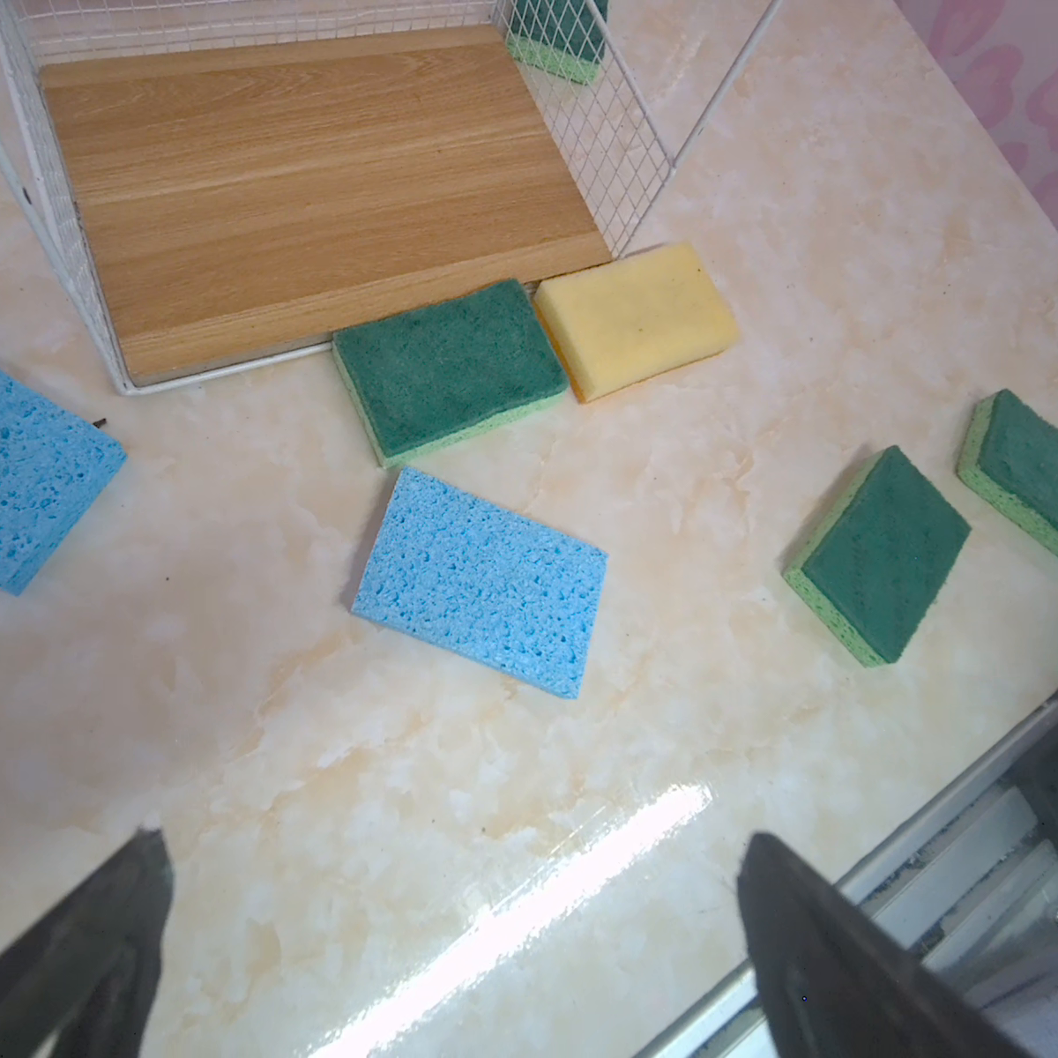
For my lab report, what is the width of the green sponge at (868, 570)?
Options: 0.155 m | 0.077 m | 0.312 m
0.077 m
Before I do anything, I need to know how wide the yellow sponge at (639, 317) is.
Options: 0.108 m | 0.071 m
0.071 m
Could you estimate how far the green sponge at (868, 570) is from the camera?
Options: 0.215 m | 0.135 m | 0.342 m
0.342 m
